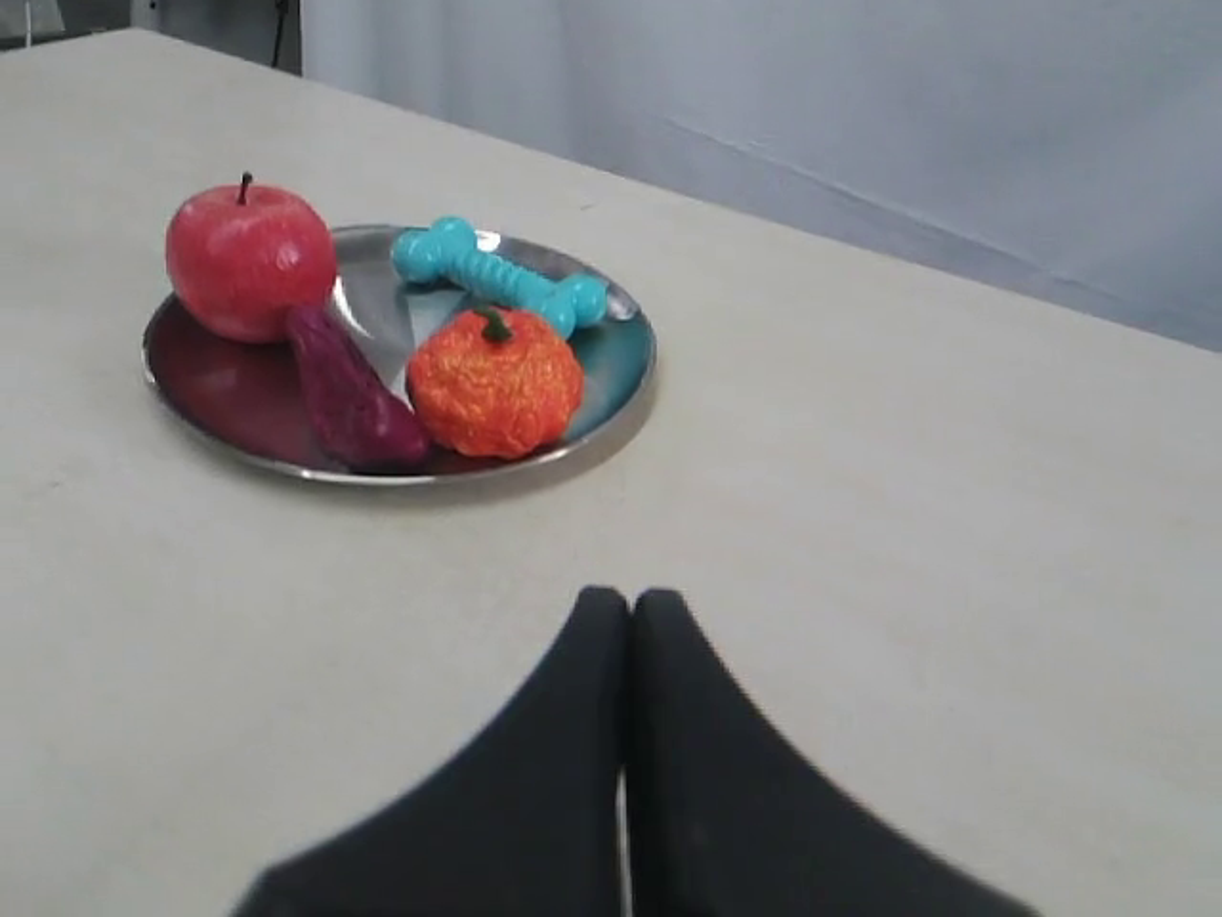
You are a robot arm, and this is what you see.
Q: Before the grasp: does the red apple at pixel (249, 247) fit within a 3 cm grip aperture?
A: No
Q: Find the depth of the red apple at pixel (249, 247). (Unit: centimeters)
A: I'd say 46.3 cm.
